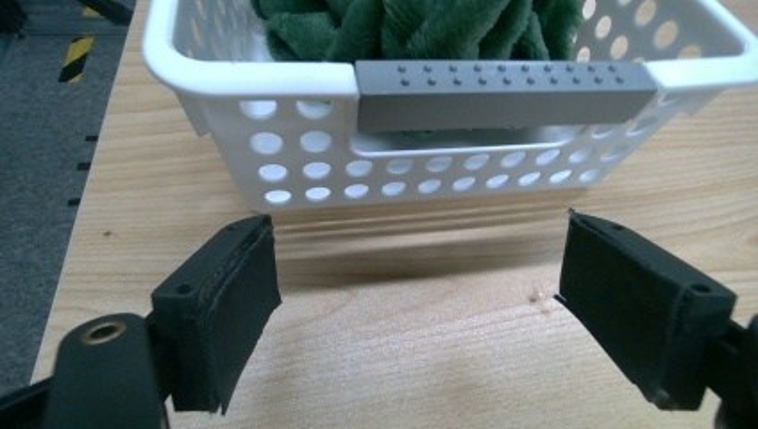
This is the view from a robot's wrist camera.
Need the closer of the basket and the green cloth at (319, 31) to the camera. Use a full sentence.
From the camera's viewpoint, the closer of the basket and the green cloth at (319, 31) is the basket.
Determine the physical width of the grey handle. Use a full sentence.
Edge to edge, the grey handle spans 1.6 cm.
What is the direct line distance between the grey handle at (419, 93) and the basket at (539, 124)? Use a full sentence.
The distance separating the grey handle at (419, 93) and the basket at (539, 124) is roughly 3.8 cm.
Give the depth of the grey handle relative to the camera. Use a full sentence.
From the viewpoint of this photo, the grey handle is 9.0 cm away.
